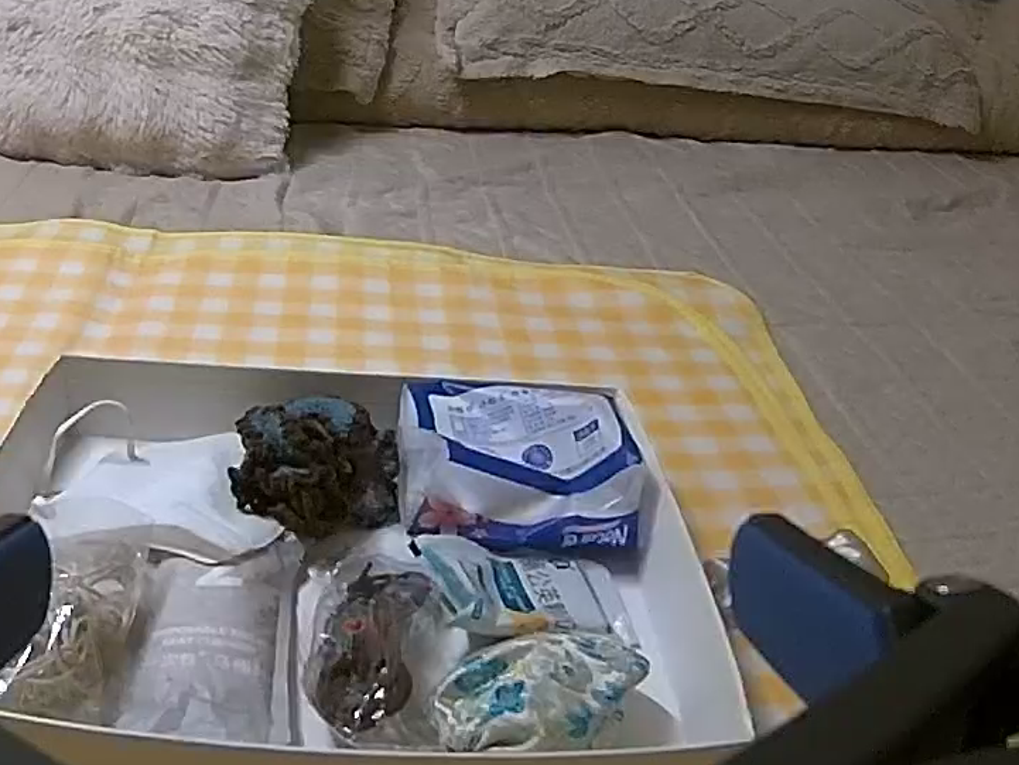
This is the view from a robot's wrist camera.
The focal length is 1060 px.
Q: For the blue-and-white plastic pack to reach the white box at pixel (686, 719), which vertical direction in the image does it need to move?
A: Down.
Q: To put the blue-and-white plastic pack where the white box at pixel (686, 719) is, should it go right or left in the photo?
A: Right.
Q: Is the blue-and-white plastic pack less wide than 5.8 cm? (Y/N)
A: N.
